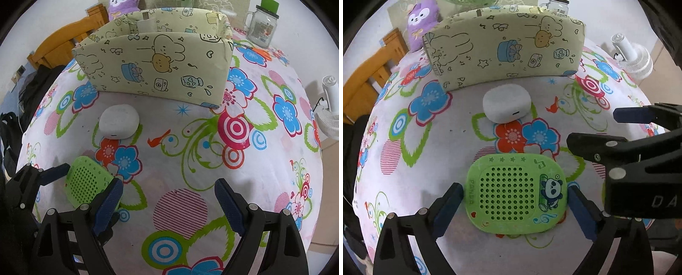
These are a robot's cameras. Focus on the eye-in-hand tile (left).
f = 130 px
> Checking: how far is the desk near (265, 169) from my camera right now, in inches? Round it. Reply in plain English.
The distance from the camera to the desk near (265, 169) is 5 in.
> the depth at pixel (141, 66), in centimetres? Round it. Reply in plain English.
The camera is separated from pixel (141, 66) by 12 cm.
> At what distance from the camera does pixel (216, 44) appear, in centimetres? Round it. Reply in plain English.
The z-distance from the camera to pixel (216, 44) is 8 cm.
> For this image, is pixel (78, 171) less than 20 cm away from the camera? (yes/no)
yes
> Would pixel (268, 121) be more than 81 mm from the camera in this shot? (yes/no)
yes
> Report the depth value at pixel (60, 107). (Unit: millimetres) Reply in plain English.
From the lens, pixel (60, 107) is about 199 mm away.
